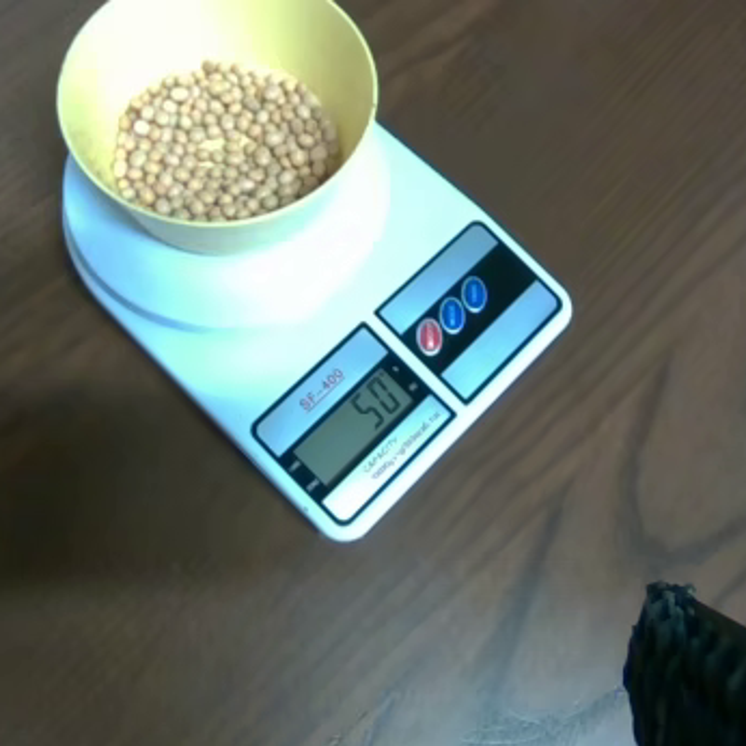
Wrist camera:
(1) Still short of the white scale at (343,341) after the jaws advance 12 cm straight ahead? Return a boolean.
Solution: true
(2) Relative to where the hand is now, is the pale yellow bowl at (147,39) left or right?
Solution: left
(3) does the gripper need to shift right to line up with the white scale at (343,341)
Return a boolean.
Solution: true
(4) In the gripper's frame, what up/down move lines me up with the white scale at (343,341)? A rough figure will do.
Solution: down by 4 cm
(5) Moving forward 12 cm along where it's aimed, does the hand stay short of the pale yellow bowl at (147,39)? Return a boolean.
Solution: true
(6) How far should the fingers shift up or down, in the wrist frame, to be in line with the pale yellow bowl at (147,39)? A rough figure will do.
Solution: up by 8 cm
